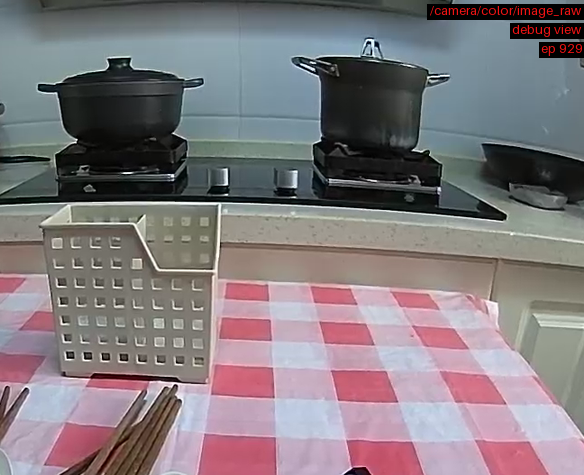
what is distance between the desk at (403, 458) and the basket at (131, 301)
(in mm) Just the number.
256
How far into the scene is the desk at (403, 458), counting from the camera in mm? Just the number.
397
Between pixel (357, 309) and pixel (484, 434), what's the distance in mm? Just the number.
269
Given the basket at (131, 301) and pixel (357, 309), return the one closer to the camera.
basket at (131, 301)
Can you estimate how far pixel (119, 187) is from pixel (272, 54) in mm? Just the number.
560
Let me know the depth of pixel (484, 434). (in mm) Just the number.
437
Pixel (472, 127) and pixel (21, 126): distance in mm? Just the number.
1100
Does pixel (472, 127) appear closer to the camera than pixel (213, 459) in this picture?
no
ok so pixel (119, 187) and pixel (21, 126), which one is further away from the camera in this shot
pixel (21, 126)
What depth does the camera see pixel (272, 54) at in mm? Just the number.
1243
